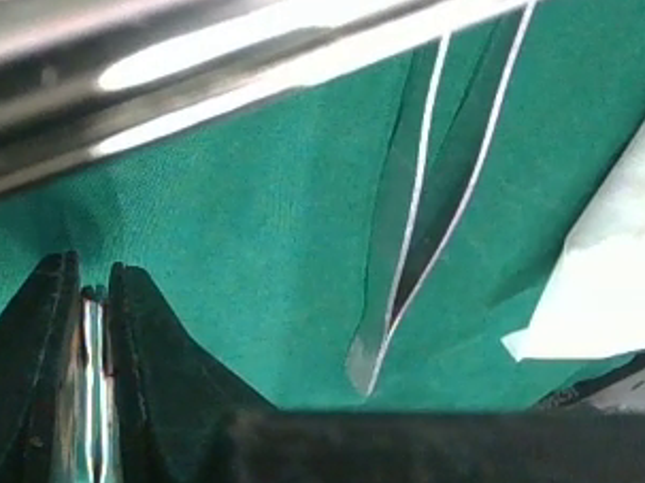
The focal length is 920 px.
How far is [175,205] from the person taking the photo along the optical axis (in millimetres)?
155

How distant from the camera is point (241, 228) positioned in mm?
172

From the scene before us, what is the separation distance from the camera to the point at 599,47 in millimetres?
194

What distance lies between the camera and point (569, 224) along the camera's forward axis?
0.259 metres

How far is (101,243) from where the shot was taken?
5.95 inches

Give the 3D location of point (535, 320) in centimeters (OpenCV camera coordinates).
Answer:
(5.4, 2.0, 26.9)

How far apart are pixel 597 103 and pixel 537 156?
16 mm

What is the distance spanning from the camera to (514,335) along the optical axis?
0.271 meters

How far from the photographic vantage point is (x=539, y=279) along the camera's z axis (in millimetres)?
278

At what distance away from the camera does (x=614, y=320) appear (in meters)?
0.262

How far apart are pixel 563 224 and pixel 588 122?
0.148 feet

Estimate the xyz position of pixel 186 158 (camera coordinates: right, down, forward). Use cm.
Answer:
(-2.2, -1.3, 14.6)

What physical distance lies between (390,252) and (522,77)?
1.74 inches

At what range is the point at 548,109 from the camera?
0.662 feet

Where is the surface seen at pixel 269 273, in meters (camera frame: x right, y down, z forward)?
(-0.011, 0.006, 0.191)
